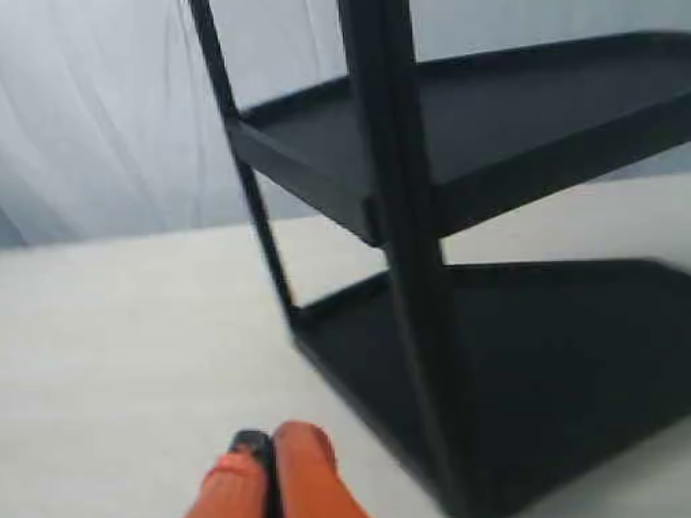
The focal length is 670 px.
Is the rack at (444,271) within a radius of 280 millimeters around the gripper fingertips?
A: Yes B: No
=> A
